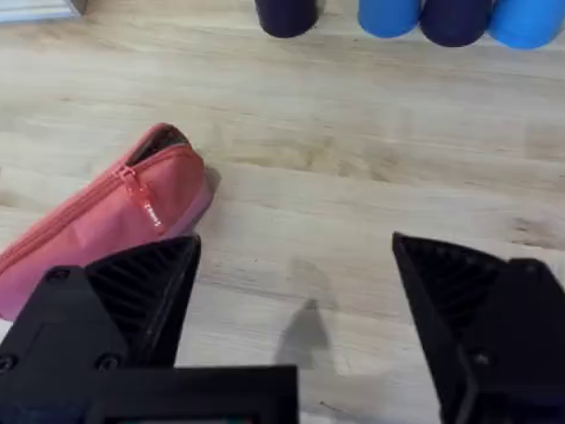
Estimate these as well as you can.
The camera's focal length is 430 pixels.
From the camera, how far is the bag seen at (98, 218)? (in metres) Tell me briefly.
=> The camera sees the bag seen at (98, 218) at a depth of 0.376 metres.
Is the separation between the surface at (436, 223) and the camera under 0.2 metres? True or false?
=> false
How far away does the surface at (305, 67) sit from the point where this was shot? (in metres) Tell me briefly.
=> Seen from the camera, the surface at (305, 67) lies at a depth of 0.502 metres.
Say how far the surface at (107, 25) is from the bag seen at (98, 218). (in metres) Tell me briefly.
=> Going straight from the surface at (107, 25) to the bag seen at (98, 218) covers 0.328 metres.
Camera distance of the surface at (279, 130)? (in metres) Tell me briefly.
=> The range from the camera to the surface at (279, 130) is 0.477 metres.
